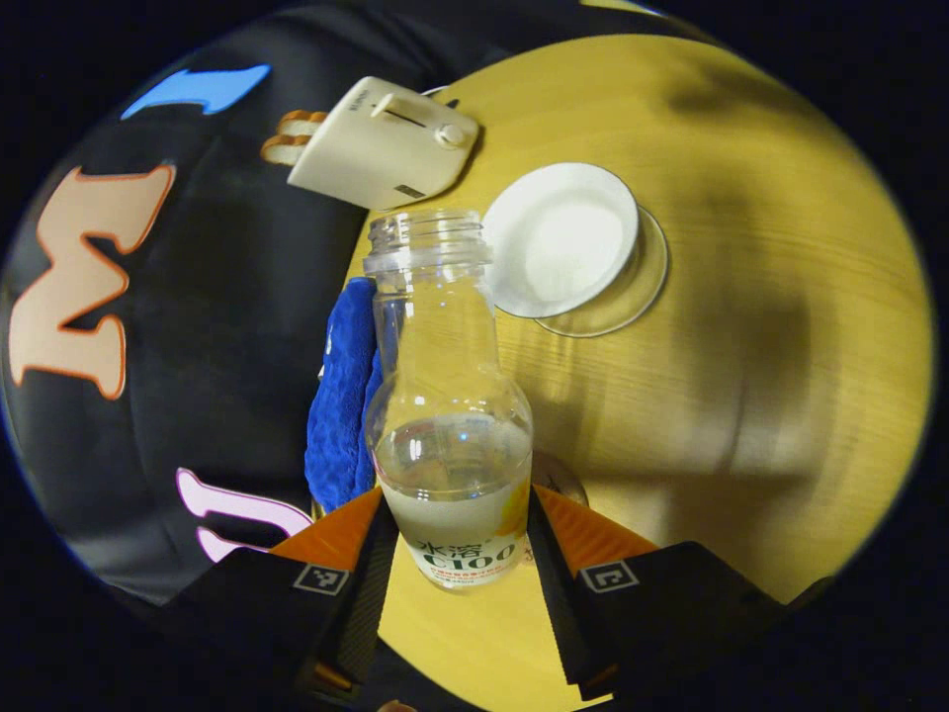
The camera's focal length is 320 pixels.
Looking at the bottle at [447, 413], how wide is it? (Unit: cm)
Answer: Just about 5.0 centimetres.
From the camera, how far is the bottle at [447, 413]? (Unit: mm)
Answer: It's roughly 90 millimetres from the lens.
